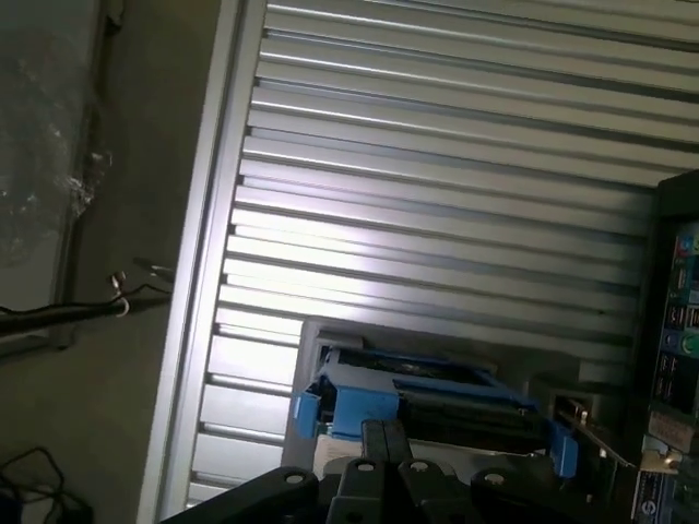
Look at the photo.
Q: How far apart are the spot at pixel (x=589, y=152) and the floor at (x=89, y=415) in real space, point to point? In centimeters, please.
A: ~133.2 centimetres
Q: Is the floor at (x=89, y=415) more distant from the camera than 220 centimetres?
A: no
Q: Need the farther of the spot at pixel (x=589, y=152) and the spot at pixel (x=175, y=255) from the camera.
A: the spot at pixel (x=175, y=255)
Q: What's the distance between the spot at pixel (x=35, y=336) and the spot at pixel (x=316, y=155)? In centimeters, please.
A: ~111.5 centimetres
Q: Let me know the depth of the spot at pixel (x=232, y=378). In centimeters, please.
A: ~33.9 centimetres
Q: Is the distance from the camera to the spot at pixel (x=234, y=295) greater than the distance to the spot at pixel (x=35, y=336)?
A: no
